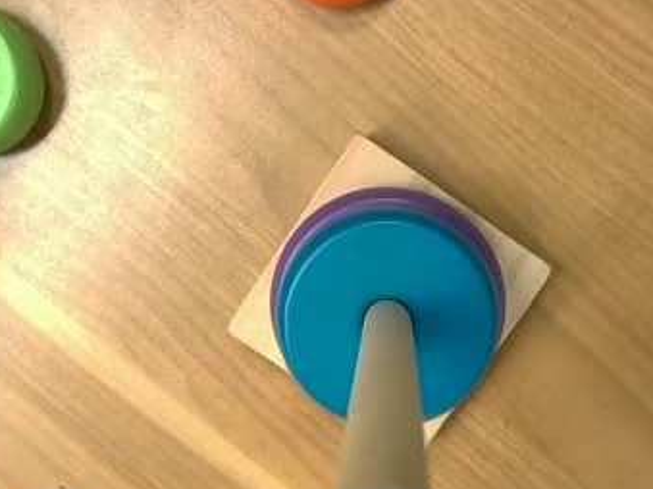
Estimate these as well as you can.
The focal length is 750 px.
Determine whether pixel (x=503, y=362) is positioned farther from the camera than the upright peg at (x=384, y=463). Yes
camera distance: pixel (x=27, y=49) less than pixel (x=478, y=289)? No
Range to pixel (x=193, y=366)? 0.292m
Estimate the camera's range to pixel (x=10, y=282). 0.294m
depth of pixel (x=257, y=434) 0.293m
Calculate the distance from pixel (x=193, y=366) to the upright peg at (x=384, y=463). 0.196m
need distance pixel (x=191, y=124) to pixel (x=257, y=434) 0.120m
